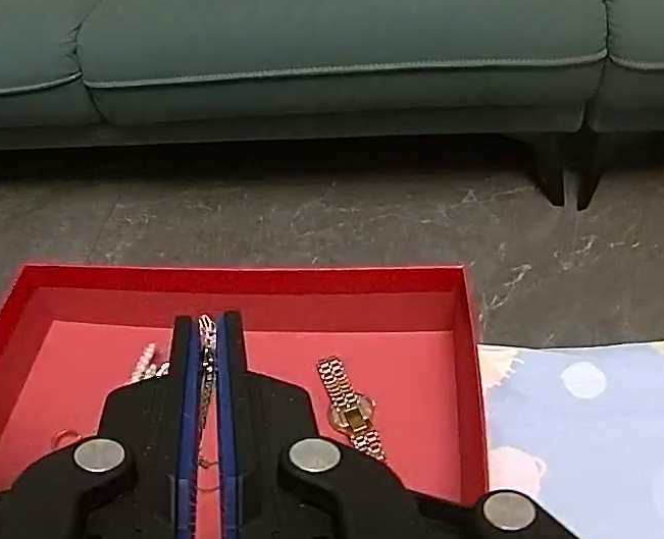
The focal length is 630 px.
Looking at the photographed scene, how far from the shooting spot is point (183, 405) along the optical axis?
0.096 meters

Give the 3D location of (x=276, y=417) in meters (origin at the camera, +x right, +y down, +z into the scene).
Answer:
(-0.008, 0.023, 0.096)

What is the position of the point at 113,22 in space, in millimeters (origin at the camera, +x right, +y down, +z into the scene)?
(-286, -328, 755)

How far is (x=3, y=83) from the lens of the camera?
2.521ft

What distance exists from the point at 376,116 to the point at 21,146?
0.562 metres

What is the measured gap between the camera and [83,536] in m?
0.069

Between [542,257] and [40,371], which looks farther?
[542,257]

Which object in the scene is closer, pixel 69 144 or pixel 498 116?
pixel 498 116

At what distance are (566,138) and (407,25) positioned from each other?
1.254 ft

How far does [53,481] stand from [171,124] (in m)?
0.812

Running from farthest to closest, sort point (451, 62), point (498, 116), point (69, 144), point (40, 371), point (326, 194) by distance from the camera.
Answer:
point (326, 194) → point (69, 144) → point (498, 116) → point (451, 62) → point (40, 371)

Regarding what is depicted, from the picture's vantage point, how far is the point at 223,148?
1142 mm

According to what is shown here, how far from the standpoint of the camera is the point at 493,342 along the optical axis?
802mm

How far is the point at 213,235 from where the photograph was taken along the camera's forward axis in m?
0.980

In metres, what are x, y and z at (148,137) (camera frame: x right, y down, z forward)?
(-0.264, -0.190, 0.866)

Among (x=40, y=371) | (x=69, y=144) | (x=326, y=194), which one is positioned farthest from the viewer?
(x=326, y=194)

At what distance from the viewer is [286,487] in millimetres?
83

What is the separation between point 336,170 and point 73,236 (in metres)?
0.463

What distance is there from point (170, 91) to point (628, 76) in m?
0.598

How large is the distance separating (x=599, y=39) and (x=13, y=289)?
710mm

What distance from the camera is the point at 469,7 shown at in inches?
27.82

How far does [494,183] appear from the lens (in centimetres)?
101.6

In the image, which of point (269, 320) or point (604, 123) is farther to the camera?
point (604, 123)
